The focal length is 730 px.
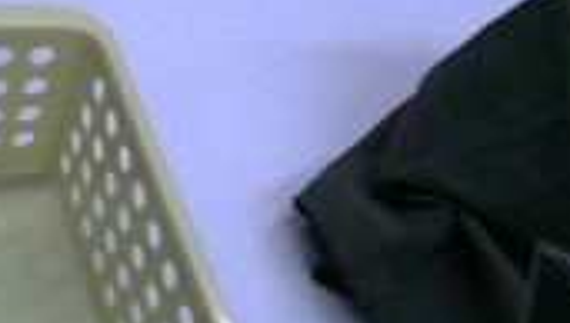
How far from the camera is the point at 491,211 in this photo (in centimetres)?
32.7

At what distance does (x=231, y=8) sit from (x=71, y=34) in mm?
184

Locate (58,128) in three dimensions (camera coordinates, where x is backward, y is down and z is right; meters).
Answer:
(-0.283, -0.014, -0.091)

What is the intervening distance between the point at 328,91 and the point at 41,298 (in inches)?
8.26

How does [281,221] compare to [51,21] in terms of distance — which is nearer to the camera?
[51,21]

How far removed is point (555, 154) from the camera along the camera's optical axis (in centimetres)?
32.1

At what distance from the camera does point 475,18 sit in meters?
0.528

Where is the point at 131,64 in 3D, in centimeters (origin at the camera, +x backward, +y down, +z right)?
(-36.4, -4.9, -7.8)

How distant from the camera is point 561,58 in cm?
32.3

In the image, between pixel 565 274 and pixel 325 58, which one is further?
pixel 325 58

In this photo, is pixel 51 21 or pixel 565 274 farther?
pixel 51 21

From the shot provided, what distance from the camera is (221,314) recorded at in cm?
20.9

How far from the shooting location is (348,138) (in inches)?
15.90

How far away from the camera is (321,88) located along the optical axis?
417mm

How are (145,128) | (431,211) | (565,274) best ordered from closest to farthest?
(565,274)
(145,128)
(431,211)

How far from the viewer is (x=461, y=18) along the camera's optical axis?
521mm

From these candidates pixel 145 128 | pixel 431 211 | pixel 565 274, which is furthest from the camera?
pixel 431 211

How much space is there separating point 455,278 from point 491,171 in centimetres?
4.8

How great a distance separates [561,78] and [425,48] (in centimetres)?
16.8

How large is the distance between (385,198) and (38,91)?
0.162 m

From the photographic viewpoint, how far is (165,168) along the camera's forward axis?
231 mm

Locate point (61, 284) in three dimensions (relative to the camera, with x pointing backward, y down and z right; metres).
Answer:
(-0.276, 0.049, -0.089)

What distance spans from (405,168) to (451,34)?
0.641 feet
